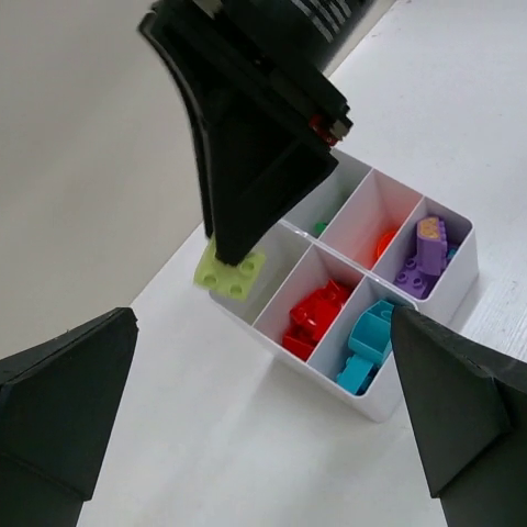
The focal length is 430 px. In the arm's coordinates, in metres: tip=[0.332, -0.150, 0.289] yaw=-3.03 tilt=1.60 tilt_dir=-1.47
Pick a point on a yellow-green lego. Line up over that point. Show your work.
Yellow-green lego: at (233, 282)
Spot straight below the gripper: (420, 495)
Error right in the image ≈ -0.044 m
Error up in the image ≈ 0.067 m
Image right, in the arm's axes = (cos(yaw), sin(yaw)) = (cos(-3.03), sin(-3.03)) = (-0.994, -0.111)
Image up, in the arm's axes = (-sin(yaw), cos(yaw)) = (0.111, -0.994)
Move = error right * image right + error up * image up = -0.044 * (-0.994, -0.111) + 0.067 * (0.111, -0.994) = (0.051, -0.062) m
Target = tip + move = (0.332, -0.150) + (0.051, -0.062) = (0.383, -0.212) m
Length of the move = sqrt(0.051^2 + (-0.062)^2) = 0.080 m
Already lined up (within 0.02 m)? 0.080 >= 0.02, so no
